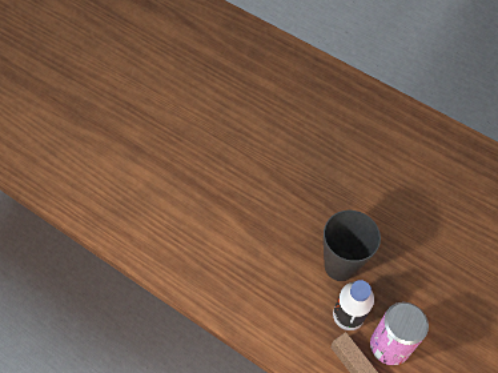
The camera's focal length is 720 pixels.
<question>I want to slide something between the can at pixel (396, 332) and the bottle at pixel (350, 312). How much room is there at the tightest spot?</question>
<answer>2.2 cm</answer>
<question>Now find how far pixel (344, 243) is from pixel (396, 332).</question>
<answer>21.1 cm</answer>
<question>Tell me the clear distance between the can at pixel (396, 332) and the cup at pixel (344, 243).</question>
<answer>7.9 cm</answer>
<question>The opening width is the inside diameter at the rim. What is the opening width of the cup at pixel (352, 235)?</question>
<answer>8.6 cm</answer>
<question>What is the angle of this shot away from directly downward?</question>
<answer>29 deg</answer>
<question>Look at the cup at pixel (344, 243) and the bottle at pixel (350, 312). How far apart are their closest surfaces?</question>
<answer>2.1 cm</answer>
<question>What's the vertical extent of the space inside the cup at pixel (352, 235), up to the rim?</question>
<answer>12.0 cm</answer>
